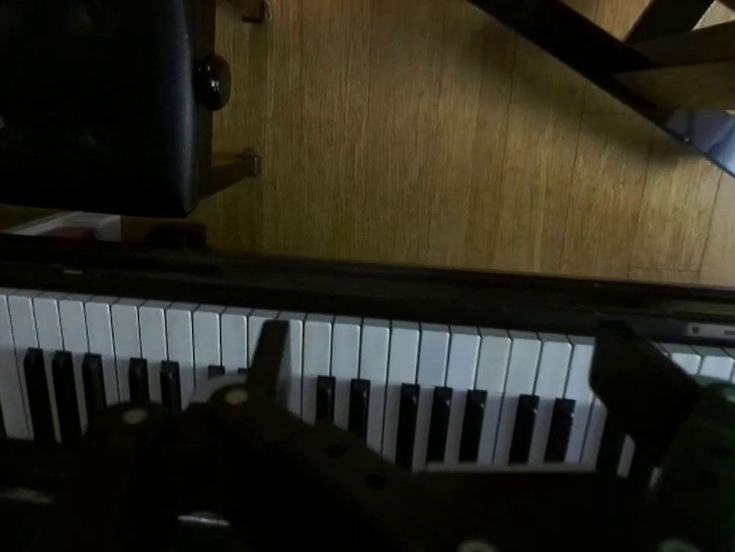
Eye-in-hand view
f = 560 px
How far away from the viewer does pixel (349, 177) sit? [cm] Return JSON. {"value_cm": 114.4}
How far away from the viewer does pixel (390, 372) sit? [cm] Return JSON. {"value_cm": 45.9}
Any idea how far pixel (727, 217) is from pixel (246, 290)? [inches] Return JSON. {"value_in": 40.8}
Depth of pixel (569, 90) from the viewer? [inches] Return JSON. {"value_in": 42.5}
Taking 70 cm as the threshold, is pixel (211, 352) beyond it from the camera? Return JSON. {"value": false}
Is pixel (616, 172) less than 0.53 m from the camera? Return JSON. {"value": false}
